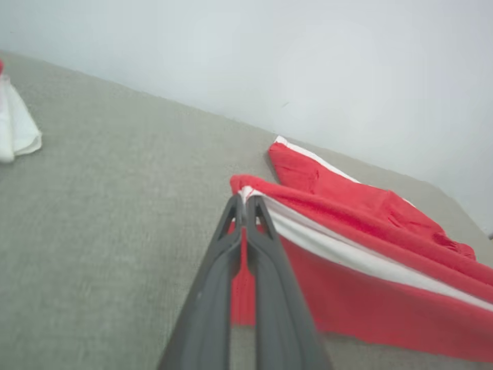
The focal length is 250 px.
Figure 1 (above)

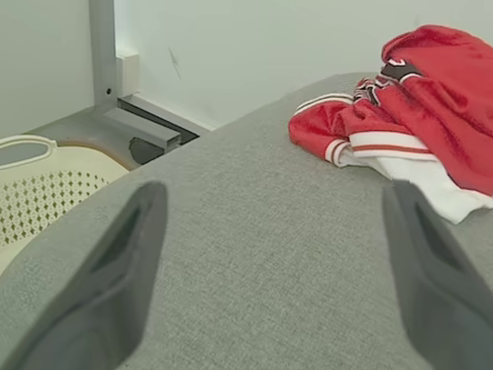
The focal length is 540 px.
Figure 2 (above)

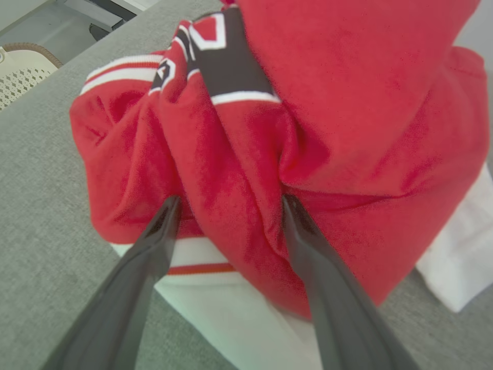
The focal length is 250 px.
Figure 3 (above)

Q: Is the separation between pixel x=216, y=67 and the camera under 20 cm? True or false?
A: true
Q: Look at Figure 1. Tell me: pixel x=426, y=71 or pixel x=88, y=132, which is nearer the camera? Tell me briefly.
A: Pixel x=88, y=132.
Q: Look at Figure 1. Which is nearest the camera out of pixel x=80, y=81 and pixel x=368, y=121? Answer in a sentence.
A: That would be pixel x=80, y=81.
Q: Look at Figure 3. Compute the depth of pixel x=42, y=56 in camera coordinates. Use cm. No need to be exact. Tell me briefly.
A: About 42 cm.
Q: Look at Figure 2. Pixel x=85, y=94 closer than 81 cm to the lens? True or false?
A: false
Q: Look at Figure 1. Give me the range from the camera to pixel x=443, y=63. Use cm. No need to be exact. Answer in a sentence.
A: It's about 54 cm away.
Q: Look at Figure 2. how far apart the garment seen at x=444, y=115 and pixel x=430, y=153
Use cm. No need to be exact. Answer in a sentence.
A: It comes to 3 cm.
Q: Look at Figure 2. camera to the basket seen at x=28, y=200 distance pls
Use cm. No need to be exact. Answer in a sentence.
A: The camera is 81 cm from the basket seen at x=28, y=200.
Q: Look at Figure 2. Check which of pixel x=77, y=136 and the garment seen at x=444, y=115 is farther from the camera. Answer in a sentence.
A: It would be pixel x=77, y=136.
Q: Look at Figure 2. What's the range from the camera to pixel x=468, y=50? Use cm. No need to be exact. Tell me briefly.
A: Estimated at 43 cm.
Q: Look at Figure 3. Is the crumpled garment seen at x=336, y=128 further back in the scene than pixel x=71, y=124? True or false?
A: false
